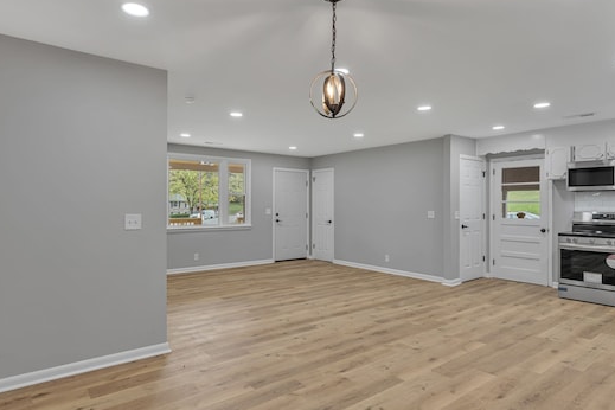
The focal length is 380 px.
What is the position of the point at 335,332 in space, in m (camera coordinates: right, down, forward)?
(0.29, 1.32, 3.88)

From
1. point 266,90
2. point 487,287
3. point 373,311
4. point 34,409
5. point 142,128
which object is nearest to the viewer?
point 34,409

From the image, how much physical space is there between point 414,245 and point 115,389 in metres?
5.49

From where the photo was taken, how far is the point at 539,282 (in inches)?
245

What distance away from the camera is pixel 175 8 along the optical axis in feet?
7.48

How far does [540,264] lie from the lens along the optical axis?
6221 millimetres

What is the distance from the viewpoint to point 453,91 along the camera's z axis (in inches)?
157

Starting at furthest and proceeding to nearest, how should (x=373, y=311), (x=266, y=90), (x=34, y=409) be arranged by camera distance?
(x=373, y=311), (x=266, y=90), (x=34, y=409)

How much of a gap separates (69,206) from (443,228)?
5461 mm

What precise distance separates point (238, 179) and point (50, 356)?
567cm

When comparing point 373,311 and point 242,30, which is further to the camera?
point 373,311

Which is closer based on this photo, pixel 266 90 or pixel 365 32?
pixel 365 32

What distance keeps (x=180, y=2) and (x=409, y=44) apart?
5.28ft

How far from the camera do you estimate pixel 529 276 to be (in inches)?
250

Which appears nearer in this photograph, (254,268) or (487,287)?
(487,287)

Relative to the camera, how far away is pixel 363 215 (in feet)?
25.8

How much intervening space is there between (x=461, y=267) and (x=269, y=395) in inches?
189

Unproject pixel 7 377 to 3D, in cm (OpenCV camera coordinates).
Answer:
(-209, 120, 249)

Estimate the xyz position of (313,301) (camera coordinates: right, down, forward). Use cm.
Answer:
(7, 132, 512)

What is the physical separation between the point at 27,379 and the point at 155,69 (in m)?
2.59

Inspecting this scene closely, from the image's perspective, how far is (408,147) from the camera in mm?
7063

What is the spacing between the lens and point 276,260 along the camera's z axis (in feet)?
28.1

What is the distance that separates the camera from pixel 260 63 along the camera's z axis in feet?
10.3
